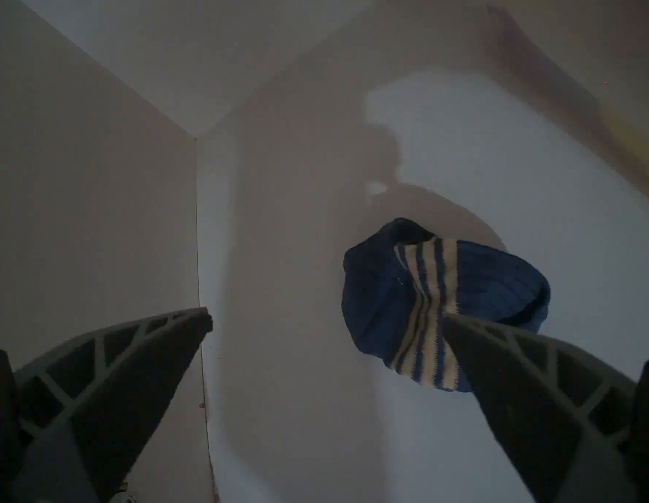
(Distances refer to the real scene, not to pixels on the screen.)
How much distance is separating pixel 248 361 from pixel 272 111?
1.018 feet

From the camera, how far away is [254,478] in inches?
11.05

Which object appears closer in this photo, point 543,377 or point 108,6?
point 543,377

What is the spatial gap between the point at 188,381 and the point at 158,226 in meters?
0.169

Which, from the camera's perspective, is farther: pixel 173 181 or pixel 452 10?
pixel 173 181

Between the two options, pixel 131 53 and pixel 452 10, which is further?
pixel 131 53

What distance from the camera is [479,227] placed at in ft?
0.814

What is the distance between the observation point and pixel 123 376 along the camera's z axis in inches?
2.90

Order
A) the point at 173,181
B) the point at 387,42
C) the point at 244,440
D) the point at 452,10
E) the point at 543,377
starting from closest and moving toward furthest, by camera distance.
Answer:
the point at 543,377, the point at 244,440, the point at 452,10, the point at 387,42, the point at 173,181

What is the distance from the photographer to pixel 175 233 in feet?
1.340

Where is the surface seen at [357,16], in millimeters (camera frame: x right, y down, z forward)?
(44, -309, 430)

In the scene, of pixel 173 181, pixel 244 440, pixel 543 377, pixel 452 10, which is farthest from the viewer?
pixel 173 181

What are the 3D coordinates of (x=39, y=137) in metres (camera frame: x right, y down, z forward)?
(-0.264, -0.101, 0.289)

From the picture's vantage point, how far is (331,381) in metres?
0.273

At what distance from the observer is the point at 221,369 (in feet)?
1.119

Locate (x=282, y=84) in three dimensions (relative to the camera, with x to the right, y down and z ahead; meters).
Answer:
(-0.058, -0.227, 0.465)

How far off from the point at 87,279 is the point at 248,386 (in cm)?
16.6

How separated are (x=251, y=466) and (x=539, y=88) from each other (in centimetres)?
38.1

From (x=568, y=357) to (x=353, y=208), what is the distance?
0.254 meters

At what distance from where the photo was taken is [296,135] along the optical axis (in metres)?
0.404

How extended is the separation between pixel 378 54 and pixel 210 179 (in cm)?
26.9

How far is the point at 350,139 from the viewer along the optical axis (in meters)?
0.352

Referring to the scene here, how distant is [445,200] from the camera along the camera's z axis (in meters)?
0.270
